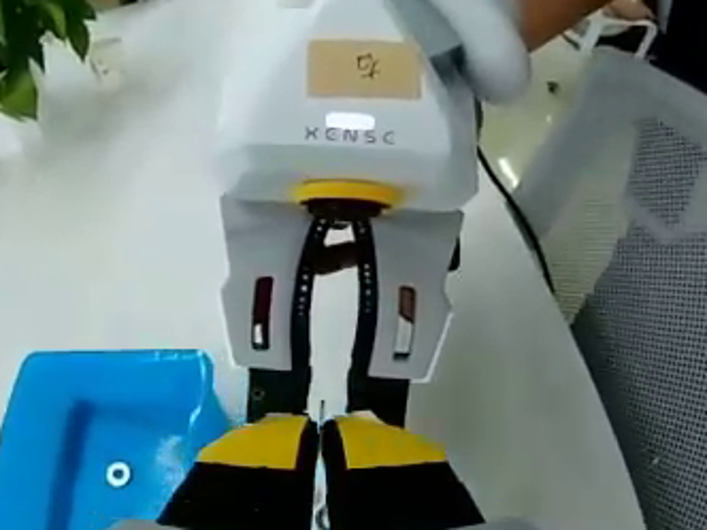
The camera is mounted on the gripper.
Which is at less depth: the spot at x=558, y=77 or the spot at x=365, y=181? The spot at x=365, y=181.
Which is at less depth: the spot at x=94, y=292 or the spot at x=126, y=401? The spot at x=126, y=401.
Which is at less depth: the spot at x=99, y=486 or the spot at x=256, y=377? The spot at x=256, y=377.
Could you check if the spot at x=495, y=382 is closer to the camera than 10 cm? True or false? False.
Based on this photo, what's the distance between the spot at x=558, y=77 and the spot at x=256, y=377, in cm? 284.5 cm.
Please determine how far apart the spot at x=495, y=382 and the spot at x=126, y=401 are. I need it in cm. 22.2 cm.
